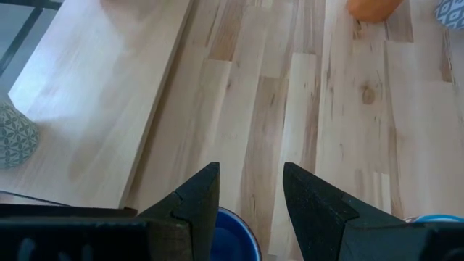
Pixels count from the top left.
Is the grey-patterned white mug at column 18, row 129 rightward of where the gripper currently is?
Nope
remaining fingertip advance to the grey-patterned white mug at column 18, row 129? No need to be exact.
That'd be 13 cm.
